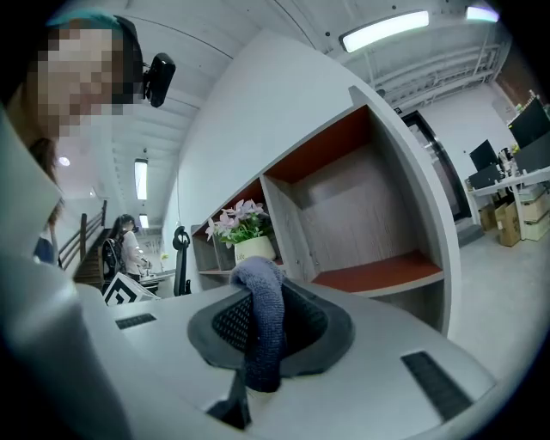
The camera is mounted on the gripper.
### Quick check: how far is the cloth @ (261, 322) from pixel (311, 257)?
10.4 inches.

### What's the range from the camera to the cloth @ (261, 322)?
3.2 inches.

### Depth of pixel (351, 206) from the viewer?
11.3 inches.

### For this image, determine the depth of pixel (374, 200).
9.9 inches.

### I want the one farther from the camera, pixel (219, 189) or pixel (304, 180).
Pixel (219, 189).

